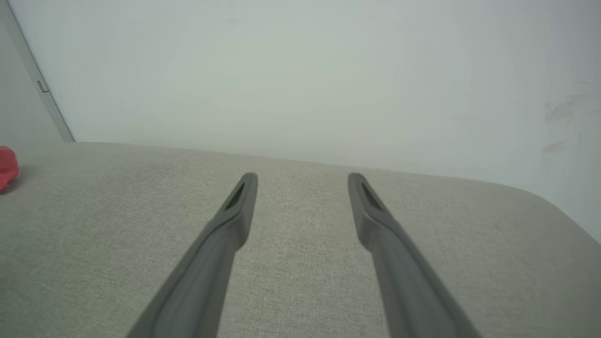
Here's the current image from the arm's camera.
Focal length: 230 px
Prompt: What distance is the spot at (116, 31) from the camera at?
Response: 56.5 cm.

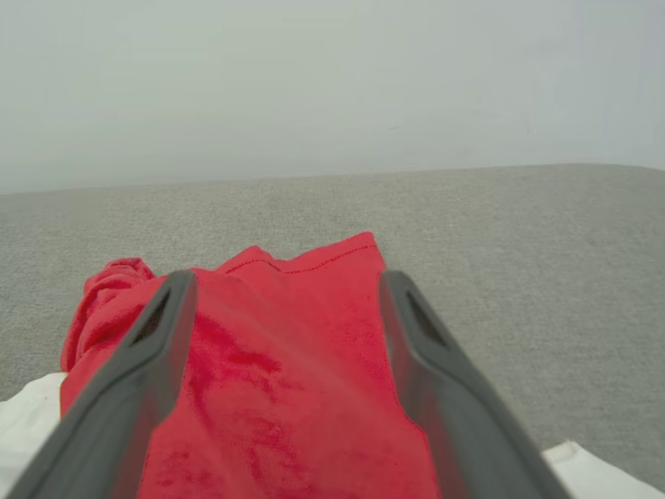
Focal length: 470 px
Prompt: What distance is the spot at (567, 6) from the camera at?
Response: 52.7 cm.

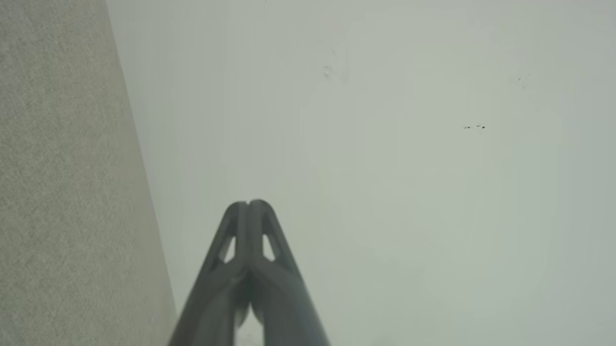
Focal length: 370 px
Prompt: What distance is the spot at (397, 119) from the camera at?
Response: 64.6 cm.

